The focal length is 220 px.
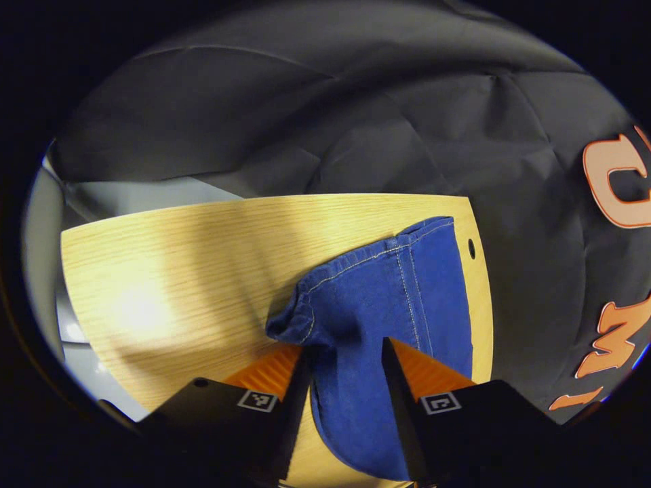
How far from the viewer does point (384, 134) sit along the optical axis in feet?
1.992

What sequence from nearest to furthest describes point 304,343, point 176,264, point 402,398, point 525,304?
point 402,398 < point 176,264 < point 304,343 < point 525,304

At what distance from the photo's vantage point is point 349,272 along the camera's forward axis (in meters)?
0.189

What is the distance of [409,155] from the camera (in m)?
0.627

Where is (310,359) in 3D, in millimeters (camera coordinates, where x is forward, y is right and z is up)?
(128, -12, -89)

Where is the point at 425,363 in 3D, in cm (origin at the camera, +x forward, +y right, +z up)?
(9.7, 5.5, -7.8)

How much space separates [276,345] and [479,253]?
666 mm

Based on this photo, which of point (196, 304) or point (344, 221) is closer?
point (196, 304)

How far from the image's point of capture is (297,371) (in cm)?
9.9

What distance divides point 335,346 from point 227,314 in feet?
0.294

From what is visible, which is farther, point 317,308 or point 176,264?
point 317,308

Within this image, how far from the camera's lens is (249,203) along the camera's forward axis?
0.494ft

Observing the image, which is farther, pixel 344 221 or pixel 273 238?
pixel 344 221

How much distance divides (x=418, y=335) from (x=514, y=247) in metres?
0.557

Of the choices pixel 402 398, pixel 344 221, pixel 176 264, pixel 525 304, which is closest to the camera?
pixel 402 398

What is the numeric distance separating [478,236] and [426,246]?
1.482ft

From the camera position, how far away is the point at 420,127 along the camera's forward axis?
54.3 centimetres

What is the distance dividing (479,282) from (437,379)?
0.563 m

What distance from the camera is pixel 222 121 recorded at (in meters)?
0.455

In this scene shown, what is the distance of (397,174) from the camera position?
69.2cm

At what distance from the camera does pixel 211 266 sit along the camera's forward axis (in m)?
0.125

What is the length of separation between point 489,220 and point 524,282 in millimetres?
269

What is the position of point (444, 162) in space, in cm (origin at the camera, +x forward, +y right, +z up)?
(58.3, 37.8, 30.7)
